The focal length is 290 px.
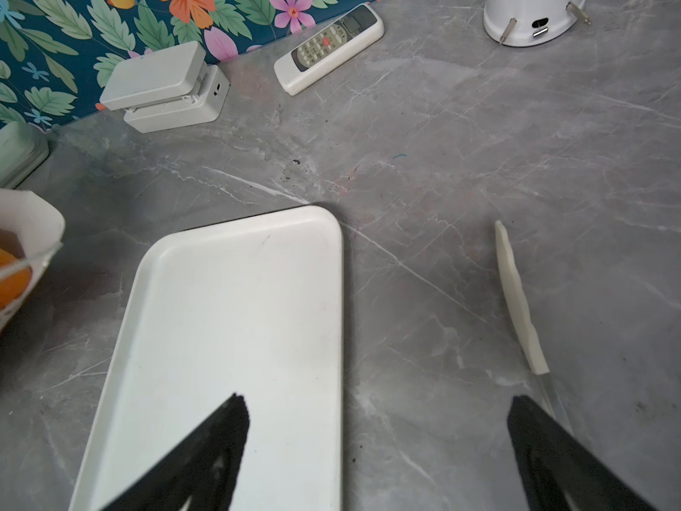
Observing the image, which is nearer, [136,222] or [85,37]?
[136,222]

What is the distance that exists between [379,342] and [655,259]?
18.7 cm

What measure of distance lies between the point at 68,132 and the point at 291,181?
461mm

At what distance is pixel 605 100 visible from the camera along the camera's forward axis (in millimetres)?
202

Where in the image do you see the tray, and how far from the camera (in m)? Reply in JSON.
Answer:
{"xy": [236, 310], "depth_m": 0.267}

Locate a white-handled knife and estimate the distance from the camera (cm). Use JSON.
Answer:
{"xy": [519, 301], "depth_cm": 16.6}

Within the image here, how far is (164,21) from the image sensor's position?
424 millimetres

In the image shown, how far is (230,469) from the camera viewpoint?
0.092 meters

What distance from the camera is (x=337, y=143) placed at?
0.294m

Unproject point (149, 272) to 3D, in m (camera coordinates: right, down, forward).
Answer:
(-0.193, 0.016, 0.322)

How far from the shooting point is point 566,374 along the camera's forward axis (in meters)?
0.160

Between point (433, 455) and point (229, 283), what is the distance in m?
0.213

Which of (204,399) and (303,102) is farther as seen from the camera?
(303,102)

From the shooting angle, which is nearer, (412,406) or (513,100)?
(412,406)

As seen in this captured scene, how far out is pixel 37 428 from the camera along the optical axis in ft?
1.031

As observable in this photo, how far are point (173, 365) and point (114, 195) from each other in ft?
0.842

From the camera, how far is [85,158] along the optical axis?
1.546 feet

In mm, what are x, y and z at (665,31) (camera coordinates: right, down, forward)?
(270, -175, 199)

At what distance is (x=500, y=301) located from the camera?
0.188 m
